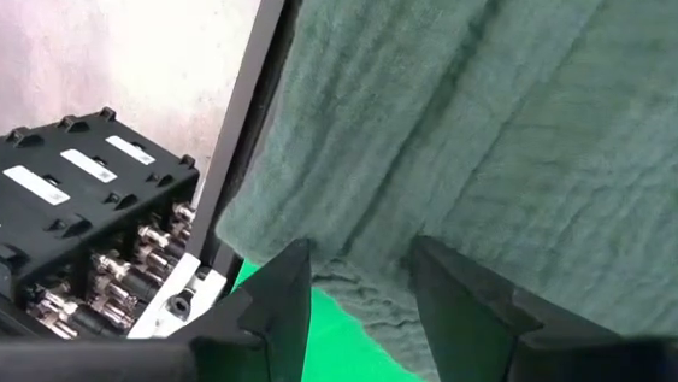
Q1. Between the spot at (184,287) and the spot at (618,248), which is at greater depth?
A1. The spot at (184,287)

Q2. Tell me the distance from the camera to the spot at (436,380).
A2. 12.8 cm

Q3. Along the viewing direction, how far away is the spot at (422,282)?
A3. 9.5 cm

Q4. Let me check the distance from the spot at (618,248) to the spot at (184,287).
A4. 13.9 cm

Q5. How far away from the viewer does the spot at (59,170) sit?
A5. 27.6 cm

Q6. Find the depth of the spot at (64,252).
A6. 23.1 cm

